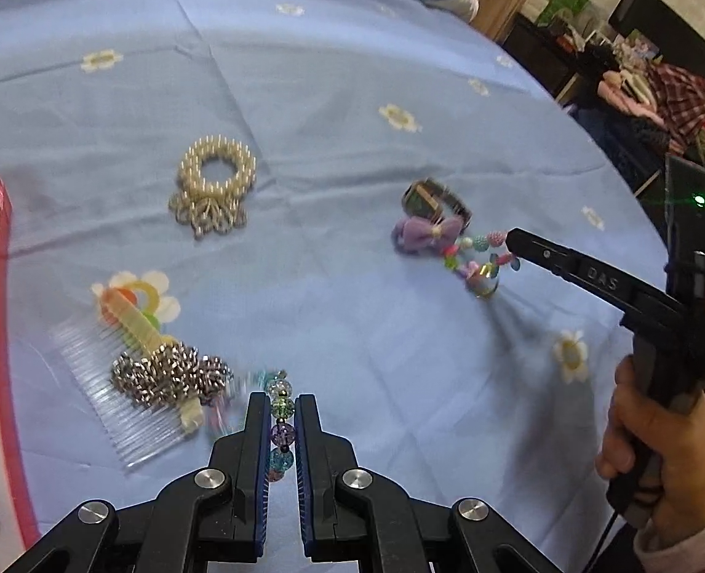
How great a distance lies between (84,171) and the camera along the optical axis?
21.2cm

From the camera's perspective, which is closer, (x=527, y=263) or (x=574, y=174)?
(x=527, y=263)

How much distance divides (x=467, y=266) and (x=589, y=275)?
0.388ft

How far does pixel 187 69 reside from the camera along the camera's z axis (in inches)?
12.35

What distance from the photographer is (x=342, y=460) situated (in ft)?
0.292

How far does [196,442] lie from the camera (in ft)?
0.515

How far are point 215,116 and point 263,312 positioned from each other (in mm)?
190

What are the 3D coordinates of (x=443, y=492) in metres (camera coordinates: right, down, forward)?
(0.056, 0.112, 0.187)

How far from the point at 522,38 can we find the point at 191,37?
2.072m

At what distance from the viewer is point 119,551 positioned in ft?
0.172

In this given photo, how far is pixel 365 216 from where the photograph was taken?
0.949 feet

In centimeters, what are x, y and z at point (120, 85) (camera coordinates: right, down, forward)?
(-20.5, -19.6, 27.1)

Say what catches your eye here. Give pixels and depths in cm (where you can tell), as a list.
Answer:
- pink-rimmed tray [3,249]: 15.0 cm
- clear comb [125,425]
- beads [479,261]: 31.2 cm
- pearl scrunchie [215,181]: 25.1 cm
- glittery beaded bracelet [280,428]
- purple bow tie [427,230]

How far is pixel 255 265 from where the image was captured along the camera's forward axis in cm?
22.6

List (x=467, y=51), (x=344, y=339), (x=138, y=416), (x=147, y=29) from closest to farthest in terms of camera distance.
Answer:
(x=138, y=416)
(x=344, y=339)
(x=147, y=29)
(x=467, y=51)

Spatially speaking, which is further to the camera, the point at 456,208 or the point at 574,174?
the point at 574,174

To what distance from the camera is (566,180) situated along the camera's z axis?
52.6 cm

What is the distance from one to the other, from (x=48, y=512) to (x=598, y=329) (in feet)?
1.446
